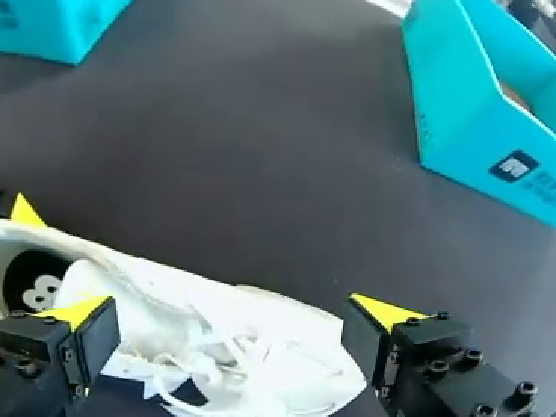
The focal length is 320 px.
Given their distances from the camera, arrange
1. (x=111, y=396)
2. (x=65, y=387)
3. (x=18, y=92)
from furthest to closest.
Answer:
(x=18, y=92) > (x=111, y=396) > (x=65, y=387)

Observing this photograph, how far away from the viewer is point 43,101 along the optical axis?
25.2cm

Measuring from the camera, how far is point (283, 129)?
1.028 feet

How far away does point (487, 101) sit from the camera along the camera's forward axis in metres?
0.241

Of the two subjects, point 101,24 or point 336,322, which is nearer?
point 336,322

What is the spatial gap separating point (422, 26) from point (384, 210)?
0.294m

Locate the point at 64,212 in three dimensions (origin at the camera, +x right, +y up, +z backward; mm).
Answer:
(-181, -6, -228)

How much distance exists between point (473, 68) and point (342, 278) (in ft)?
0.819

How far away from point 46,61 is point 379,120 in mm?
404

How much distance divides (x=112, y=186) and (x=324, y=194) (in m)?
0.193

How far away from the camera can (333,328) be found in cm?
19.1

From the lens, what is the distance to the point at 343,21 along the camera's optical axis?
41.5 centimetres

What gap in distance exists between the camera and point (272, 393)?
6.14 inches

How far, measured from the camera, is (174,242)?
24.8cm

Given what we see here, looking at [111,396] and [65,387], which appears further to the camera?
[111,396]

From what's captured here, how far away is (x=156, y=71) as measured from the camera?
0.299m

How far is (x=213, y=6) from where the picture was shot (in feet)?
1.177

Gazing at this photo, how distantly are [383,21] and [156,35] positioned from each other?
365 mm

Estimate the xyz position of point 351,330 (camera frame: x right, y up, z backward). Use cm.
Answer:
(2.8, -4.4, -10.9)

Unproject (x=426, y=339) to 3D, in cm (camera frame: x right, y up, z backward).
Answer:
(4.0, -3.4, -7.2)

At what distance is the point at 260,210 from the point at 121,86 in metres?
0.192

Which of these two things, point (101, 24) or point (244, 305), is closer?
point (244, 305)

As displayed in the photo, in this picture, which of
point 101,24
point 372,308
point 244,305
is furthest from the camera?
point 101,24
